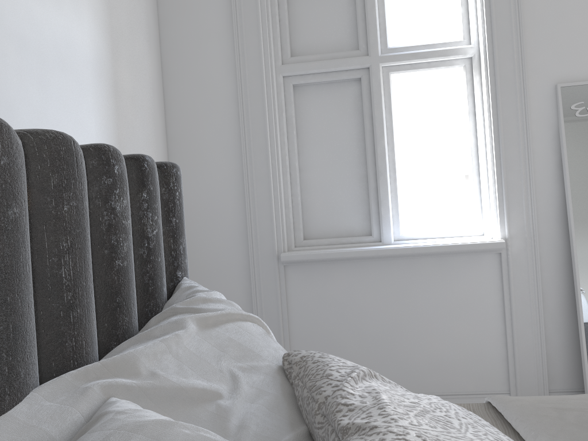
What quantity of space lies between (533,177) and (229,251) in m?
1.55

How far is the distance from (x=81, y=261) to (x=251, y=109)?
1.91m

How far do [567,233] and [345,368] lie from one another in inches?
78.1

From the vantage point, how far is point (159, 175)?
4.07 ft

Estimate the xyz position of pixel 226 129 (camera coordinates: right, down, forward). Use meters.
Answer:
(-0.35, -0.47, 2.66)

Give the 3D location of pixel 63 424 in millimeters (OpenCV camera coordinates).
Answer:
(-296, 264, 654)

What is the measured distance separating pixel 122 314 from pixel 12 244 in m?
0.33

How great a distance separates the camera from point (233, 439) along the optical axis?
0.79 m

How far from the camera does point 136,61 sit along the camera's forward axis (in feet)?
7.79

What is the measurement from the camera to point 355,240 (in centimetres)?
268

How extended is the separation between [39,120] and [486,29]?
2.05 metres

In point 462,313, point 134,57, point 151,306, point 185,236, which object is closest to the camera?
point 151,306

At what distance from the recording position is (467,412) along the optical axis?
0.82m

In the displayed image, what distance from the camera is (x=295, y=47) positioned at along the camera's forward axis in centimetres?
276

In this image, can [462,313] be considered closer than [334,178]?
Yes

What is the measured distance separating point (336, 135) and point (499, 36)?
926mm

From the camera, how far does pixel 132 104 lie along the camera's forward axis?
229 centimetres

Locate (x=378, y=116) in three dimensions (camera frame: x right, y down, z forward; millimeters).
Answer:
(435, -527, 2634)

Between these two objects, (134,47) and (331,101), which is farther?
(331,101)

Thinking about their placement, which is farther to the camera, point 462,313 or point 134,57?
point 462,313

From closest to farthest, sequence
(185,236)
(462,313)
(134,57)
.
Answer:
(185,236)
(134,57)
(462,313)

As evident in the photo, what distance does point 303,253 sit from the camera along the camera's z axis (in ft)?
8.30

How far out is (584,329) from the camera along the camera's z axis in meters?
2.36
